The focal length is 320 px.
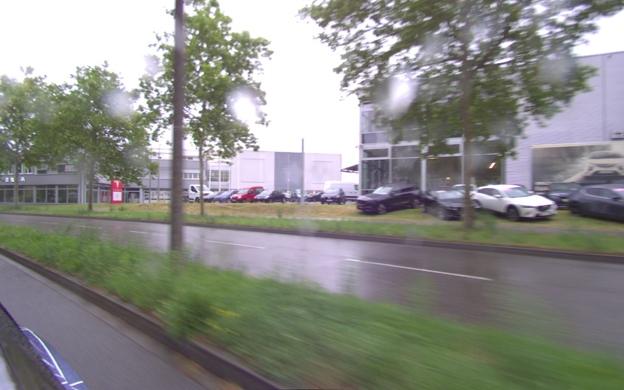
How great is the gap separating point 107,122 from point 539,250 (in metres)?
28.4

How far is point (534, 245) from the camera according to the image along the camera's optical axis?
318 inches

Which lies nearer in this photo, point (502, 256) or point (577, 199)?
point (502, 256)

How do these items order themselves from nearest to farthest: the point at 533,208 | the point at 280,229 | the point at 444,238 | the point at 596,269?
the point at 596,269, the point at 444,238, the point at 280,229, the point at 533,208

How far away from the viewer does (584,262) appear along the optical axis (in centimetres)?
713

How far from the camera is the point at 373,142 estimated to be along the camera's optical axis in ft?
90.1

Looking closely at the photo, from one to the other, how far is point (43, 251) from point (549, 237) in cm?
1273

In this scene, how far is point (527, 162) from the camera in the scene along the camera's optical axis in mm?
22436

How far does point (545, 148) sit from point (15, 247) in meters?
27.7

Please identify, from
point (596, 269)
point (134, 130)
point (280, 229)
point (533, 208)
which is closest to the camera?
point (596, 269)

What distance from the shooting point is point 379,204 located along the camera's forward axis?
19.9 metres

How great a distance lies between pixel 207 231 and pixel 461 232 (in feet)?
34.1

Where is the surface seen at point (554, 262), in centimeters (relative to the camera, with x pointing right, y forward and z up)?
(576, 756, -156)

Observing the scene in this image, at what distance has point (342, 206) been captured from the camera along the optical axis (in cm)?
2444

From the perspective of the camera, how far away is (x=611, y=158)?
2040 centimetres

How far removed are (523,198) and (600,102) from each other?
11976 mm

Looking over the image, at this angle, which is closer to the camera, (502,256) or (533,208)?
(502,256)

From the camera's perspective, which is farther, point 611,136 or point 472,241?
point 611,136

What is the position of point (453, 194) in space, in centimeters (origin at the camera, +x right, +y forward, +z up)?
(821, 1825, -6)

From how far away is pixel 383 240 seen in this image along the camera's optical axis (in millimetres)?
10428

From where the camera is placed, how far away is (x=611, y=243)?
734 cm

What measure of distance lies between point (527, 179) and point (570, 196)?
8.16 meters

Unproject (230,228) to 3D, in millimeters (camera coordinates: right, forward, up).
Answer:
(-3649, 15355, -1597)
